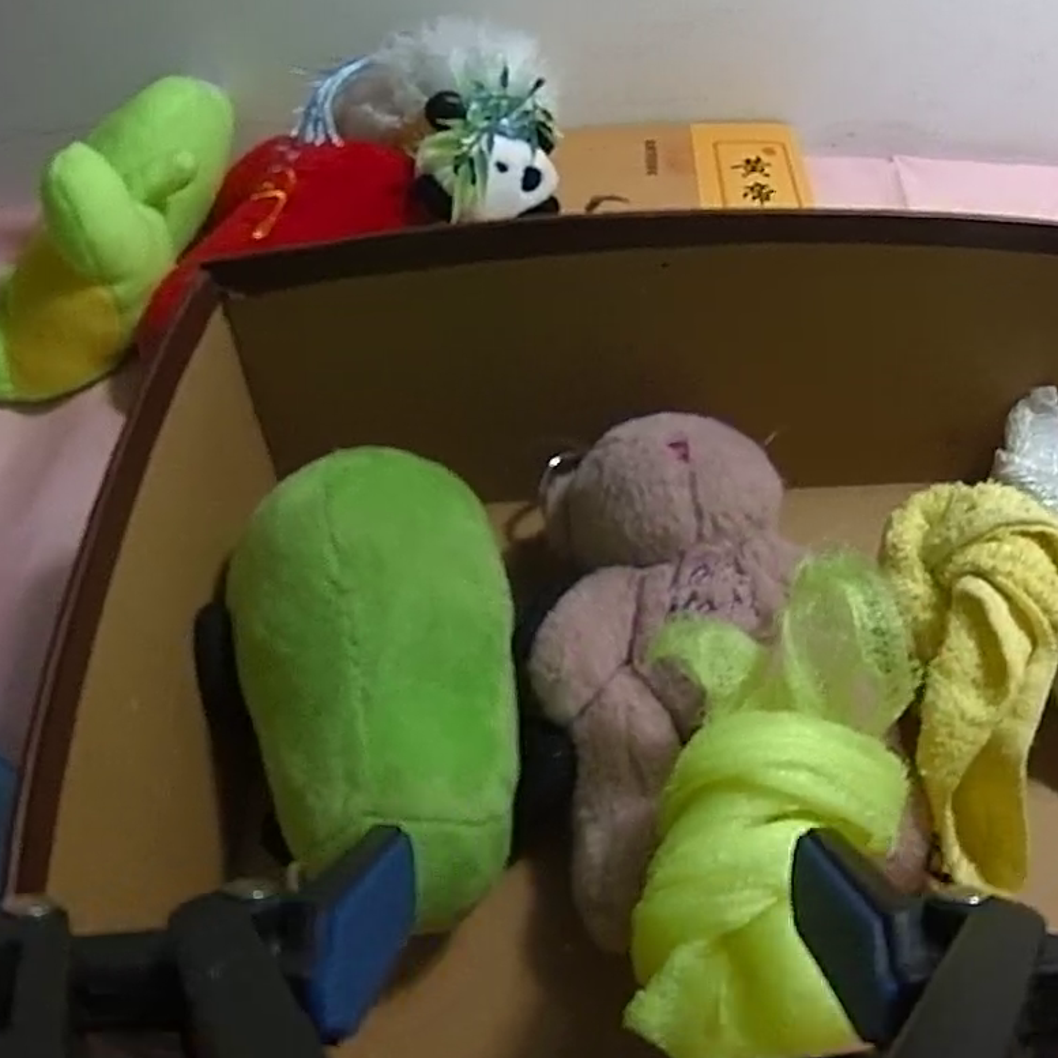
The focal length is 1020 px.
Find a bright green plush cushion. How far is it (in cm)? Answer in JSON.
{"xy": [383, 696], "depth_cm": 22.9}
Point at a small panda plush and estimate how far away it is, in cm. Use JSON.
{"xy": [494, 151], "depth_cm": 41.3}
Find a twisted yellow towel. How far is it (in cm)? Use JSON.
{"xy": [983, 636], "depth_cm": 23.4}
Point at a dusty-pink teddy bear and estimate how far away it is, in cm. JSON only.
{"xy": [665, 582], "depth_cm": 26.9}
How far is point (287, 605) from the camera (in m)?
0.235
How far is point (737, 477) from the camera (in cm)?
27.7
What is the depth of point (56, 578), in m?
0.342
